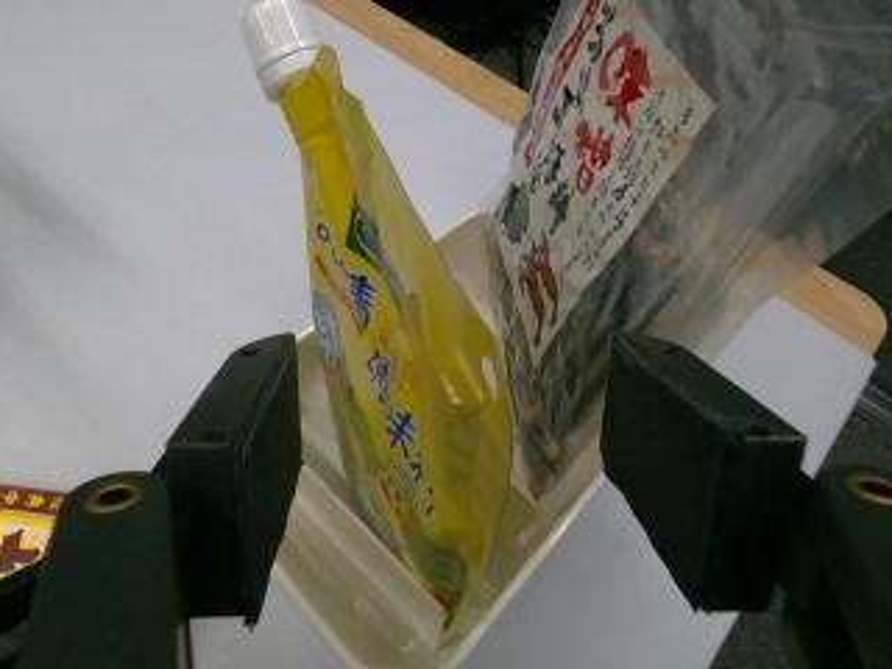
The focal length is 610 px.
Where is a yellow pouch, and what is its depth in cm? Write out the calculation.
Pixel: (402, 335)
Edges: (355, 99), (464, 603)
Apparent size = √((464 - 355)² + (603 - 99)²) = 516 px
Real size ≈ 15.1 cm
Distance = focal length × real size / apparent size = 610 × 15.1 / 516 = 17.9 cm
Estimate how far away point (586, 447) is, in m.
0.227
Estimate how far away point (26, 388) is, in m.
0.319
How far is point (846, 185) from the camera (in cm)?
12.2
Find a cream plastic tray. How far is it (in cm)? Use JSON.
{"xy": [369, 606], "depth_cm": 26.8}
